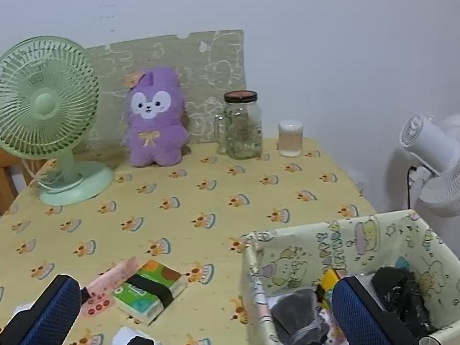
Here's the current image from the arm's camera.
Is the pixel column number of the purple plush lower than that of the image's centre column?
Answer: Yes.
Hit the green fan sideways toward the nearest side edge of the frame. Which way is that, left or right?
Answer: Left.
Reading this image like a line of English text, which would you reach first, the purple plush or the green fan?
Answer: The green fan.
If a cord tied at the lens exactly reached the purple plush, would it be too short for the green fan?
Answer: No.
